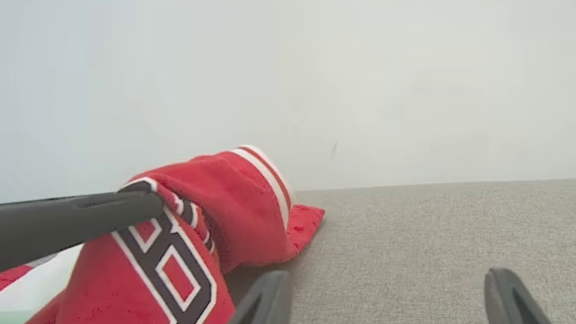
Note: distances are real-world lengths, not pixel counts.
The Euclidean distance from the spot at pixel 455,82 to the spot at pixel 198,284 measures 0.46 m.
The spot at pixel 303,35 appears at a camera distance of 0.63 m.
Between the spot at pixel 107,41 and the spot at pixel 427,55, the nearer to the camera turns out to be the spot at pixel 427,55.
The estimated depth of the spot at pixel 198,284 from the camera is 0.22 m.
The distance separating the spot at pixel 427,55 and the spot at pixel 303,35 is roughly 0.15 m.
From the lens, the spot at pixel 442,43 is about 0.58 m away.
